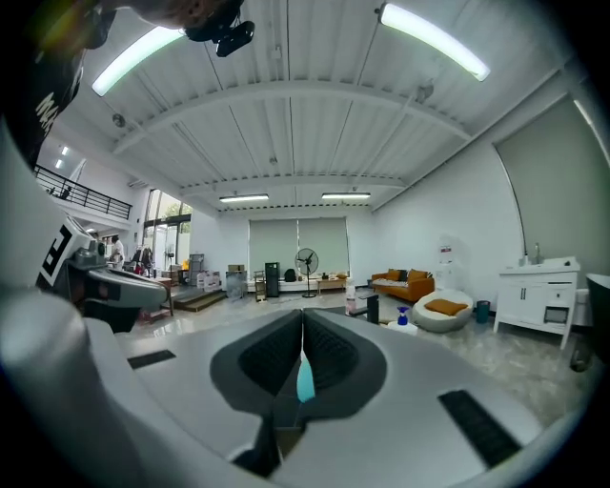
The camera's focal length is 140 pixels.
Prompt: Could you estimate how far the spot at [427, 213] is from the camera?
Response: Around 252 cm.

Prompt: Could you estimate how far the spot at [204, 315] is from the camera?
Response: Around 236 cm.

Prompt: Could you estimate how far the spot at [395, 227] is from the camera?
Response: Around 368 cm.

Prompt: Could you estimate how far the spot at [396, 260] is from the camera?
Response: Around 368 cm.

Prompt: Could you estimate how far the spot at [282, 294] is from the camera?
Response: Around 418 cm.

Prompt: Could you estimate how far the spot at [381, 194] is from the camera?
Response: Around 390 cm.

